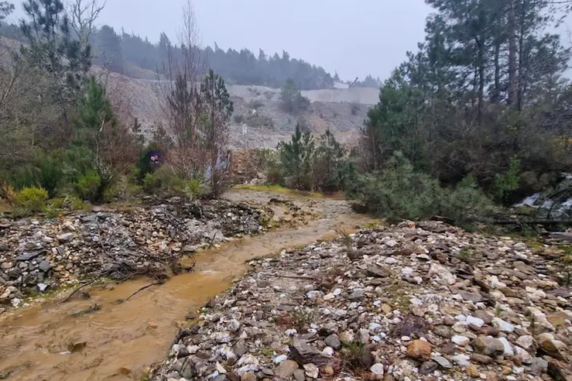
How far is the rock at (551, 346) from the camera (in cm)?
218.6
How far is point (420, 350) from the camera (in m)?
2.213
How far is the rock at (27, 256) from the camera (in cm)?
491.0
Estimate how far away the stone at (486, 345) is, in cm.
217.6
